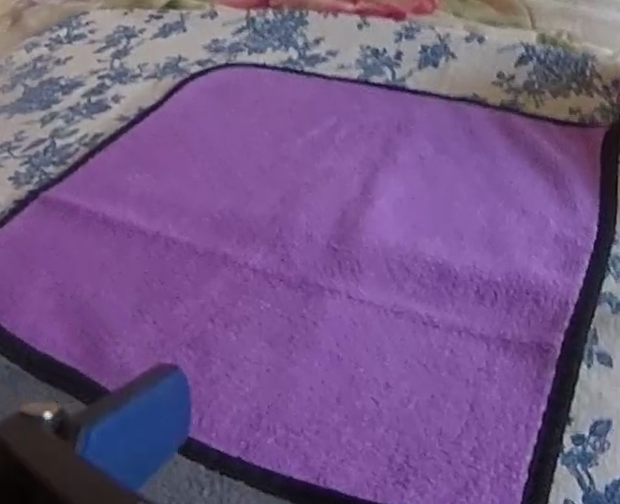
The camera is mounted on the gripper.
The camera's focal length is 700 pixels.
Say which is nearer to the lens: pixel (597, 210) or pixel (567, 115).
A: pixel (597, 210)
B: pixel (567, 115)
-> A
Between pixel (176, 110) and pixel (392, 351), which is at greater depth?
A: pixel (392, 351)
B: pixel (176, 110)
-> B
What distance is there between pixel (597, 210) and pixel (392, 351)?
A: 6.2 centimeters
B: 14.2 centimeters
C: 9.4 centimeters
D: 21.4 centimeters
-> B
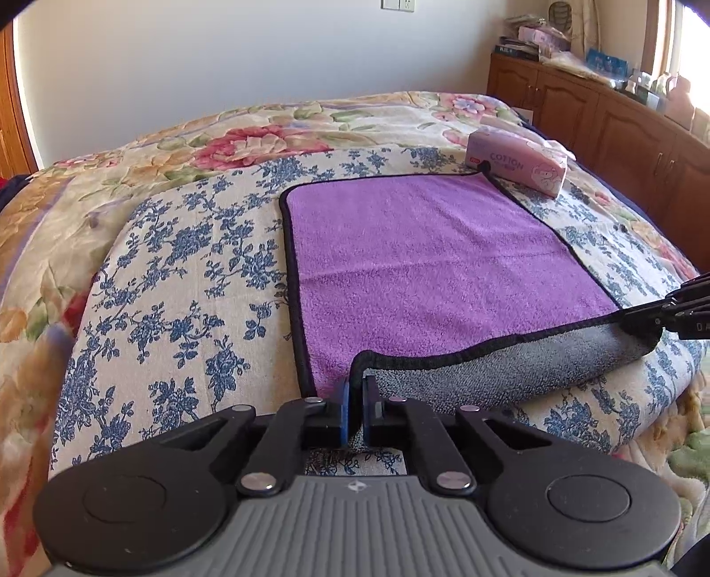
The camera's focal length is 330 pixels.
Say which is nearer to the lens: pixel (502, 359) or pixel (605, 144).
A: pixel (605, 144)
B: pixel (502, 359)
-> B
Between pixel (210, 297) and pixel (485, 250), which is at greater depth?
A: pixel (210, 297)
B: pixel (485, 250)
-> B
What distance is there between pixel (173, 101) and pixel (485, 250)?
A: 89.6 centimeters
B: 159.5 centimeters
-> B
